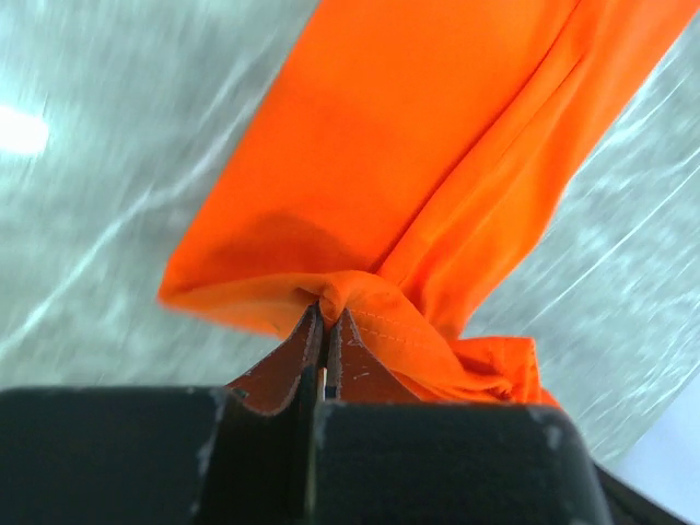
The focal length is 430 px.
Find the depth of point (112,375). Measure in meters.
0.220 meters.
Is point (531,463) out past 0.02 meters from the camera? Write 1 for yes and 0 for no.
1
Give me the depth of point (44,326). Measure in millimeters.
194 millimeters from the camera.
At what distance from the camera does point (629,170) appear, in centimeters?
Depth: 31.6 centimeters.
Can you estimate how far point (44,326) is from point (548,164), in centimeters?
Just about 28.7 centimeters.
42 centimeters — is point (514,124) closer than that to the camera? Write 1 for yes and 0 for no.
1
